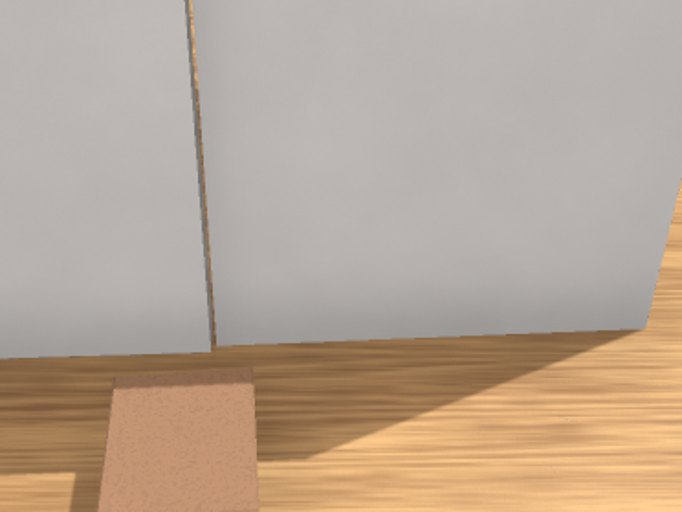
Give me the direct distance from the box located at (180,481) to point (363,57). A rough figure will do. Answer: Estimated: 0.15 m.
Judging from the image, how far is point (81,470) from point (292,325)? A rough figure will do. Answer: It's about 0.10 m.
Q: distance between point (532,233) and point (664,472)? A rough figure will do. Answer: Best guess: 0.10 m.
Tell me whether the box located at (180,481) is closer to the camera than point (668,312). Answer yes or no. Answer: yes
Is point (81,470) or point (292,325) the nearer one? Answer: Pretty sure it's point (81,470).
